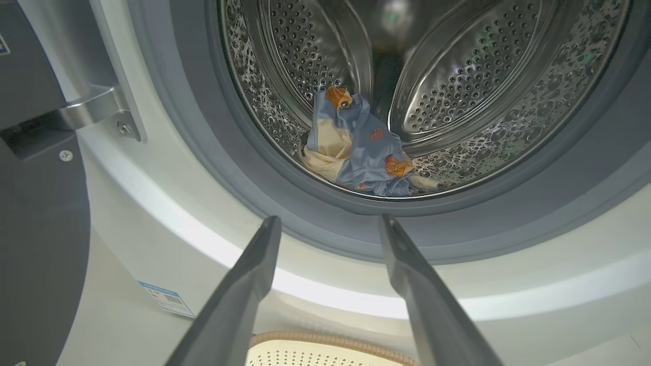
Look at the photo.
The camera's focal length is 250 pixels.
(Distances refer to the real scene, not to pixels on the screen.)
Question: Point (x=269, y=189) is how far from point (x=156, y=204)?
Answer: Best guess: 4.1 inches.

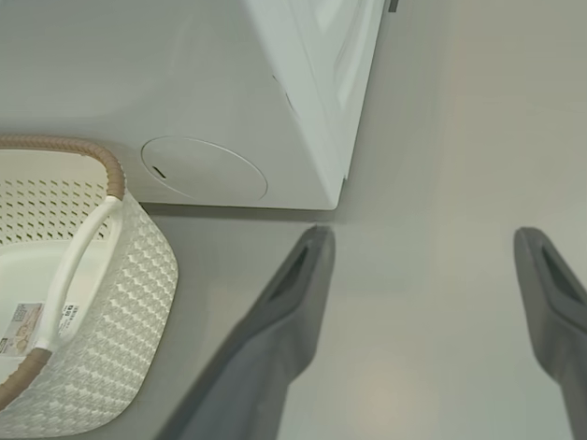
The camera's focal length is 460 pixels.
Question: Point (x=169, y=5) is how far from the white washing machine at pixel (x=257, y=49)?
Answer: Best guess: 2.0 inches.

